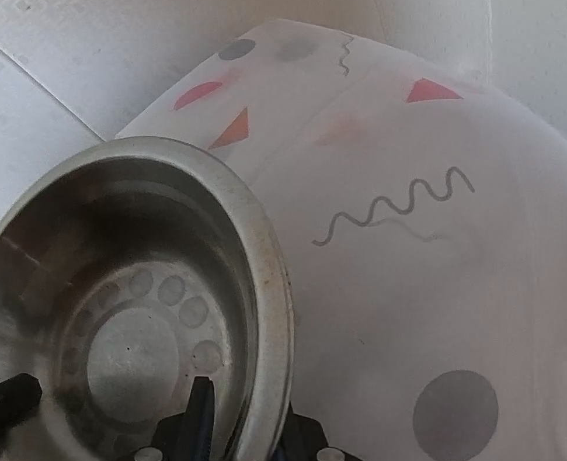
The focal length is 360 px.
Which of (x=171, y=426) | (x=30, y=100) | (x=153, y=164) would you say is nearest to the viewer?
(x=171, y=426)

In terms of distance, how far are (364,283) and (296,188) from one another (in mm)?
57

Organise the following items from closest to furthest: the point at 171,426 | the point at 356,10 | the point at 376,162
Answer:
the point at 171,426
the point at 376,162
the point at 356,10

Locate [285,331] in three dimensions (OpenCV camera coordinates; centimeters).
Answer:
(0.1, 2.6, 8.9)

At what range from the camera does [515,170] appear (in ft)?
0.454

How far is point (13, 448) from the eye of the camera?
10.0 cm

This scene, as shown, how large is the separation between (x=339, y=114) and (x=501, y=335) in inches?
5.18

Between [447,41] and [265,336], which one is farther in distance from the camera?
[447,41]

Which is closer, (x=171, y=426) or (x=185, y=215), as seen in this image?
(x=171, y=426)

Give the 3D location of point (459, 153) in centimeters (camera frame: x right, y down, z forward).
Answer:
(8.2, -3.8, 15.0)

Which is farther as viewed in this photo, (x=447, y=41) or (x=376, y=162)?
(x=447, y=41)

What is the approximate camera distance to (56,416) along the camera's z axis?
0.123 m

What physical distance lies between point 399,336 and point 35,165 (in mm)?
323

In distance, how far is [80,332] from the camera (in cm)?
14.3

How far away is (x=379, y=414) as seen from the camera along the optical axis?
0.350ft

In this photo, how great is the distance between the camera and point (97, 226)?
0.143 metres

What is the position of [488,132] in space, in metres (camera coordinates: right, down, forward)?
(0.100, -0.051, 0.151)

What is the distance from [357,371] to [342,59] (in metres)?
0.183

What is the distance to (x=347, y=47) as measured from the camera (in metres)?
0.215

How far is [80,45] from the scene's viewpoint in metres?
0.233

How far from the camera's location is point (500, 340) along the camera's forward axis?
109 mm

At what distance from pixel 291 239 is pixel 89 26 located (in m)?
0.242

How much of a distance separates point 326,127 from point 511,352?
136 millimetres
